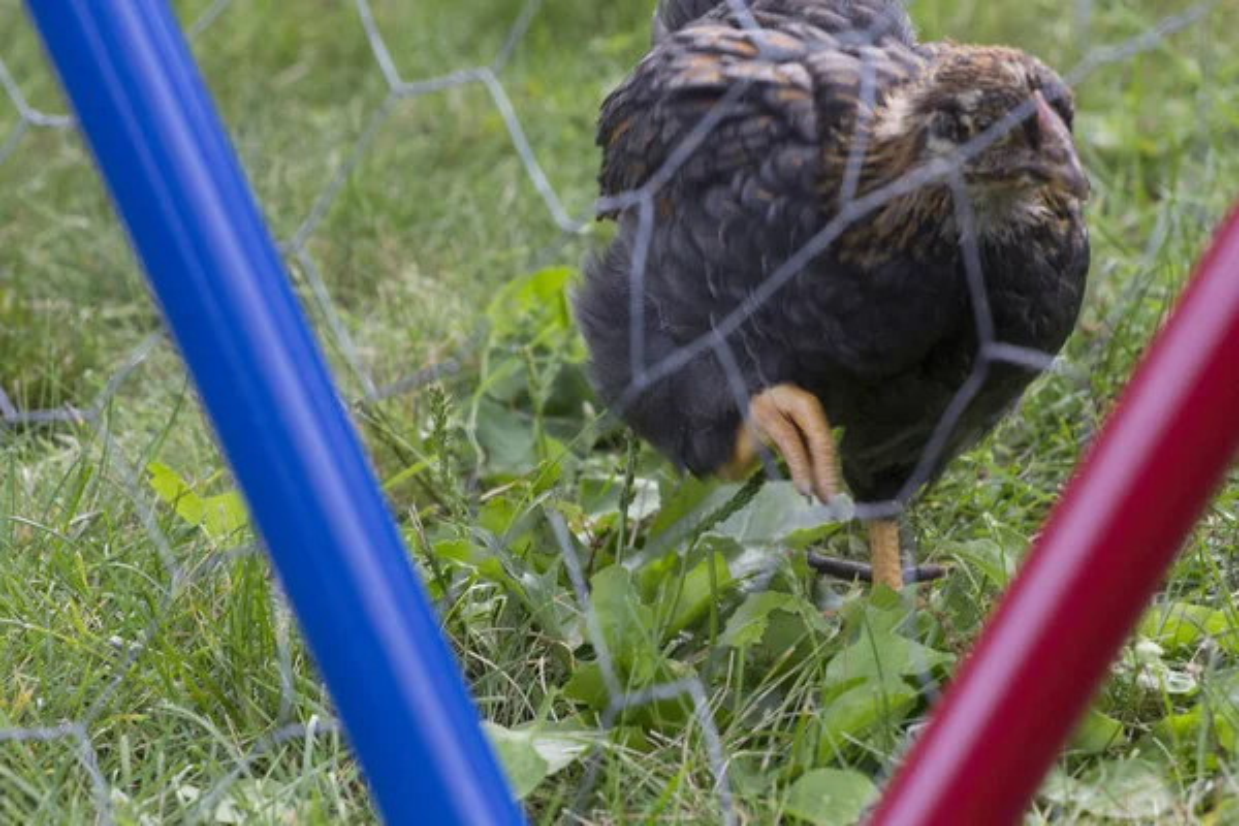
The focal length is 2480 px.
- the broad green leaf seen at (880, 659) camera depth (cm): 96
